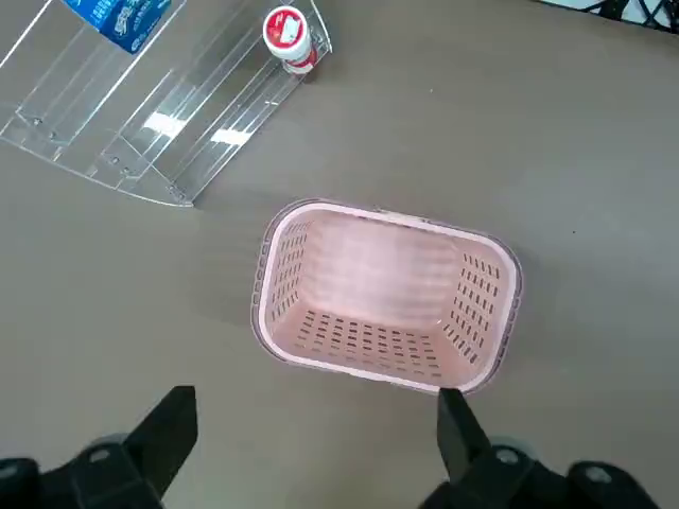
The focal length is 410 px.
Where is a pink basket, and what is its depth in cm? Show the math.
Location: (382, 217)
Edge pixels: (257, 269), (513, 324)
Size in the image = sqrt((513 - 257)^2 + (324 - 269)^2) = 262 px
Real size: about 30.1 cm
Distance = focal length * real size / size in the image = 410 * 30.1 / 262 = 47.1 cm
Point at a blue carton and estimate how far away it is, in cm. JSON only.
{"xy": [117, 16], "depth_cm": 36.9}
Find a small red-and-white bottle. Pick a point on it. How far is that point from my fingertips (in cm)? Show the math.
Where the fingertips would meet: at (319, 393), depth: about 15.6 cm
Small red-and-white bottle: at (286, 37), depth: about 48.4 cm
Forward = object depth - fingertip depth = 48.4 - 15.6 = 32.8 cm
Right of the fingertips: about -5.6 cm
Down from the fingertips: about -31.4 cm
Distance = sqrt(forward^2 + right^2 + down^2) = sqrt(32.8^2 + (-5.6)^2 + (-31.4)^2) = 45.8 cm
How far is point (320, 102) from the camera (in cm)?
60.9
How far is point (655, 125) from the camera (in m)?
0.594
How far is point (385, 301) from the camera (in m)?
0.648
